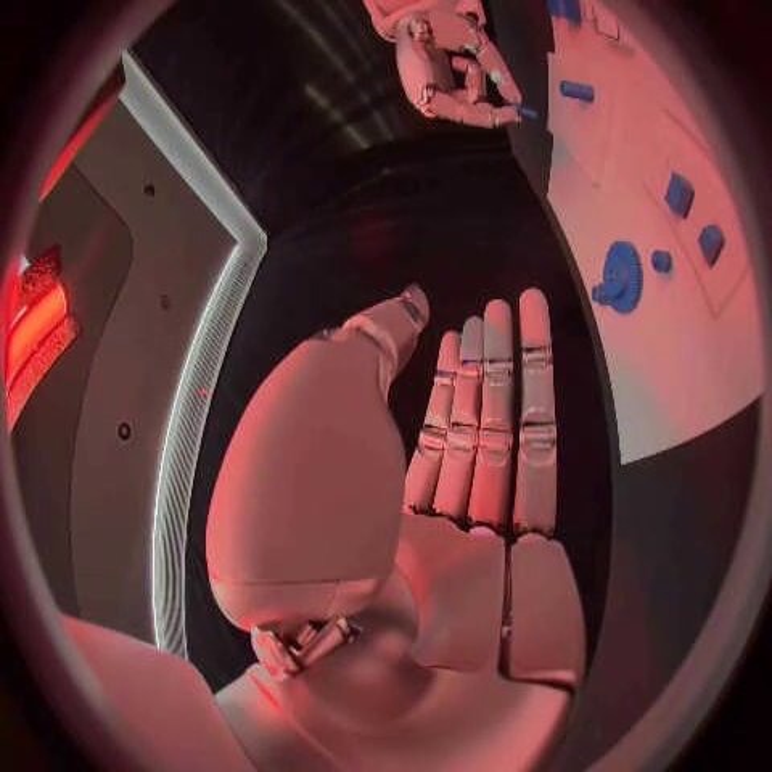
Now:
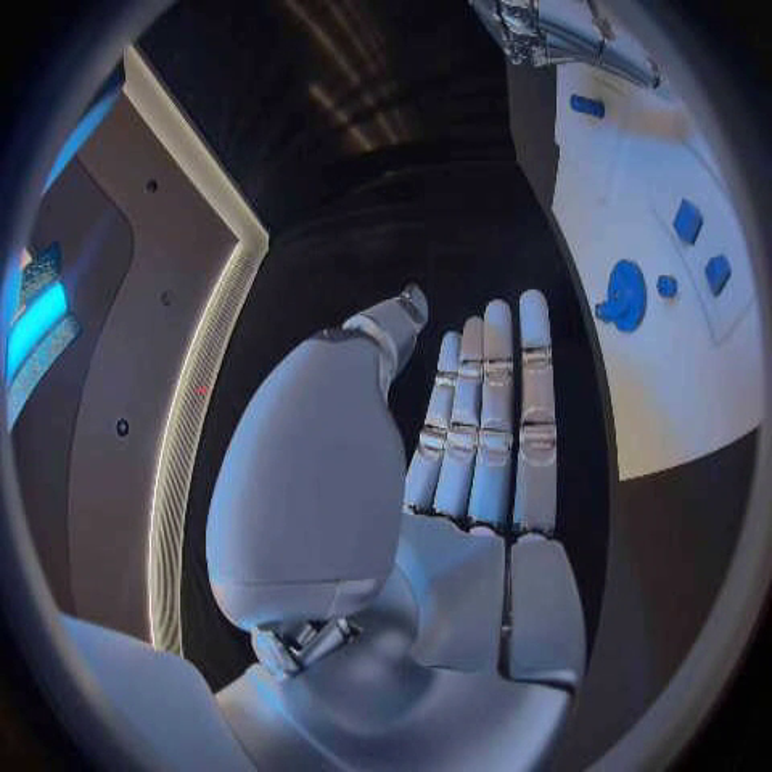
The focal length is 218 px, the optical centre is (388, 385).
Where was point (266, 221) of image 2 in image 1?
[264, 221]
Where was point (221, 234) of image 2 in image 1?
[219, 235]
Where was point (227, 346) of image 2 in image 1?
[227, 348]
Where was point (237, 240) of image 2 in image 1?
[235, 242]
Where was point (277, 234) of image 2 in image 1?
[275, 234]
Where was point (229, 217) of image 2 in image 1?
[227, 219]
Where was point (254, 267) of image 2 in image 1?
[253, 269]
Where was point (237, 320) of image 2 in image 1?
[236, 322]
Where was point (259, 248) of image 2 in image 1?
[258, 249]
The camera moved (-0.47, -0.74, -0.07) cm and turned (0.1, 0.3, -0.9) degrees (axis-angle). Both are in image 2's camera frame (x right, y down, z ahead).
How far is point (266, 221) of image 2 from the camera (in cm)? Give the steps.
In image 1: (264, 221)
Lens distortion: too large to triangulate
Depth ≈ 136.1 cm
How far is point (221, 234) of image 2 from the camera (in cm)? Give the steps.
In image 1: (219, 235)
Lens distortion: too large to triangulate
Depth ≈ 113.6 cm
